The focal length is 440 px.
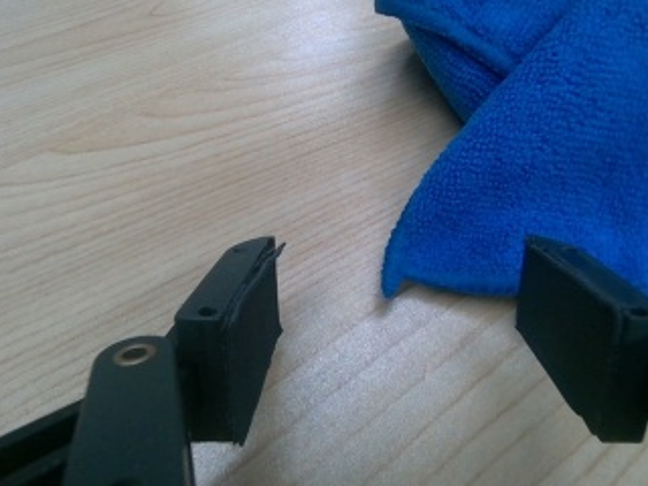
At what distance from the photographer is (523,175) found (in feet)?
0.380

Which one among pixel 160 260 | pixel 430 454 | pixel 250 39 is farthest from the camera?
pixel 250 39

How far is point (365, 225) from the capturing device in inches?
5.21

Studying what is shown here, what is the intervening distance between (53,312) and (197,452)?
54mm

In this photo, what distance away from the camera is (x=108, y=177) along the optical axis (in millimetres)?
141

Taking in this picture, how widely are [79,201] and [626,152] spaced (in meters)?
0.157

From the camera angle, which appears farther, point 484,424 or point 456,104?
point 456,104

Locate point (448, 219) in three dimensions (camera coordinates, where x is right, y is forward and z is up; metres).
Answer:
(0.035, 0.120, 0.006)

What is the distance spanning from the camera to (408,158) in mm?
145

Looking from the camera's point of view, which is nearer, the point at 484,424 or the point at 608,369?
the point at 608,369

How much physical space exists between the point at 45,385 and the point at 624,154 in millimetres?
159

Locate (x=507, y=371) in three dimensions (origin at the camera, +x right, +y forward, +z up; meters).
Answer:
(0.048, 0.111, -0.033)

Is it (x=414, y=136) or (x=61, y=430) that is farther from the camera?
(x=414, y=136)

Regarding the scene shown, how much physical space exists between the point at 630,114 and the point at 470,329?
7.2cm

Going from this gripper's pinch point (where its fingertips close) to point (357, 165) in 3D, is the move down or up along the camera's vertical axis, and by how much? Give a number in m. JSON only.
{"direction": "up", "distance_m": 0.033}

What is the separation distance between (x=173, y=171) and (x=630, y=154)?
13.4 cm

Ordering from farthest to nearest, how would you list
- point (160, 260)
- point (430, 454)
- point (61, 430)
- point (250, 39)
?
point (250, 39)
point (160, 260)
point (430, 454)
point (61, 430)

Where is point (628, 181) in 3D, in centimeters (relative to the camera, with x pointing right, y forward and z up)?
(8.4, 11.4, 1.7)

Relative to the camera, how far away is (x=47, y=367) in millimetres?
112

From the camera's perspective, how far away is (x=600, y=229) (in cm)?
10.0

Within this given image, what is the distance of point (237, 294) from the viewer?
0.076 metres

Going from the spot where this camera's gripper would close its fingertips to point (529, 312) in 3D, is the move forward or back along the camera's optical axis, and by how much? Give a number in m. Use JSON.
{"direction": "back", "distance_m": 0.022}

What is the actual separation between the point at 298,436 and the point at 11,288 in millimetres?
86

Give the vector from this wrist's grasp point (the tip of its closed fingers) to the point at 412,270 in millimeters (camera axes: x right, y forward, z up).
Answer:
(7, 7, 0)

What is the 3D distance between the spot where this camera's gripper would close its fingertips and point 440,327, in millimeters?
21

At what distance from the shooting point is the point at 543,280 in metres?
0.085

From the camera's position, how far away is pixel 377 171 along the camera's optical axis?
0.143m
